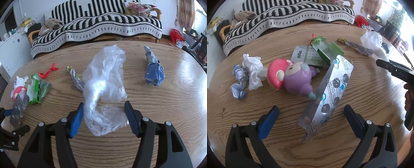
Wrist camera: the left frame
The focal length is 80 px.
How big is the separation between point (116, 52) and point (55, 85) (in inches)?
6.34

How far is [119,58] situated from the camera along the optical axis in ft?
0.41

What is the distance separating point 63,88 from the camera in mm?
171

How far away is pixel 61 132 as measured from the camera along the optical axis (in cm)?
5.6

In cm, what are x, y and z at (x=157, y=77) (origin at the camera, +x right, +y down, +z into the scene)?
(9.0, -1.1, 11.5)

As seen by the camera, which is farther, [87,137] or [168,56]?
[168,56]

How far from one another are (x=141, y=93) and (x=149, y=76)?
3.4cm

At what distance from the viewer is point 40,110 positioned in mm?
141

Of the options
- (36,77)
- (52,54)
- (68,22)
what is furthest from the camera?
(68,22)

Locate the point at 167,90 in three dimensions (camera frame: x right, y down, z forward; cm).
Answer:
(13.1, 1.4, 13.0)

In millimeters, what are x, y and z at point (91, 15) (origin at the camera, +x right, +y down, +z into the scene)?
(-180, -983, 882)

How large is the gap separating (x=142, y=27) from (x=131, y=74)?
79.6 centimetres

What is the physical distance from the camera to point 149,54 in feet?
0.54

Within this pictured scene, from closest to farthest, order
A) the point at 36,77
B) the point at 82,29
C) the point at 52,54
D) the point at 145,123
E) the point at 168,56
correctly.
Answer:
the point at 145,123 → the point at 36,77 → the point at 168,56 → the point at 52,54 → the point at 82,29

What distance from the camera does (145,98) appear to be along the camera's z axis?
0.13 meters

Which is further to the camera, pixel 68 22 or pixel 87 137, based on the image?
pixel 68 22

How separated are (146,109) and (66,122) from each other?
11.8cm

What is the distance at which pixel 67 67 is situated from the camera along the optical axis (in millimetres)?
203

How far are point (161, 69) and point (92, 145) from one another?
0.17 meters

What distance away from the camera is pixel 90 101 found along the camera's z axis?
0.331ft

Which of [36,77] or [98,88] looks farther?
[36,77]

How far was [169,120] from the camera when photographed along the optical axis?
95 millimetres

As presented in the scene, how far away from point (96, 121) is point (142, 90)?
0.10 meters
